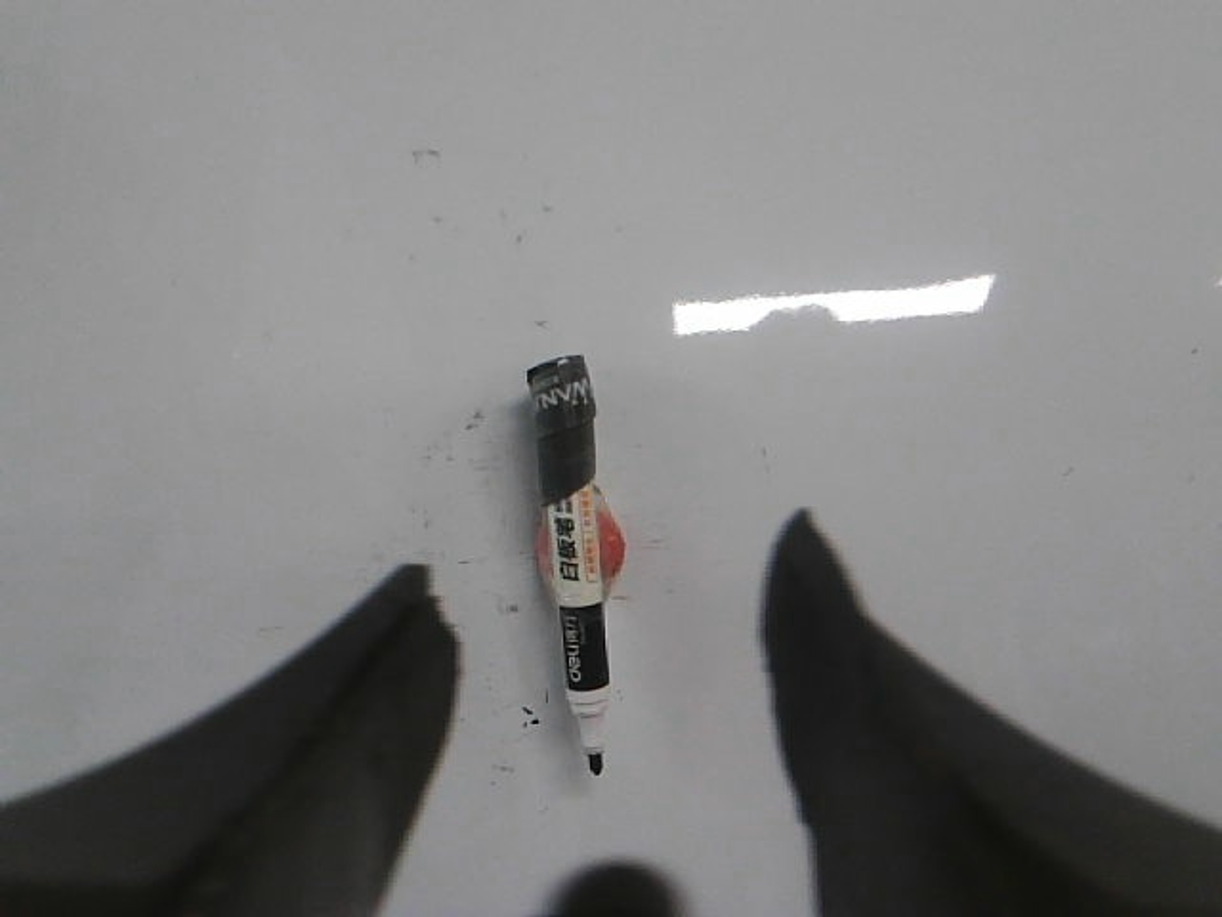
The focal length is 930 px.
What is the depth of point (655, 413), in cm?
33.0
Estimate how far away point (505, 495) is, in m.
0.331
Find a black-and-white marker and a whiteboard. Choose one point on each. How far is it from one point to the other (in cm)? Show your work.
Black-and-white marker: at (569, 553), depth ≈ 30.6 cm
Whiteboard: at (230, 287), depth ≈ 32.9 cm
Gap across the image ≈ 15.0 cm
Depth gap = 32.9 - 30.6 = 2.3 cm
Distance = √(gap across the image² + depth gap²) = √(15.0² + 2.3²) = 15.2 cm
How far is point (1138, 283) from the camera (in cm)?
32.5
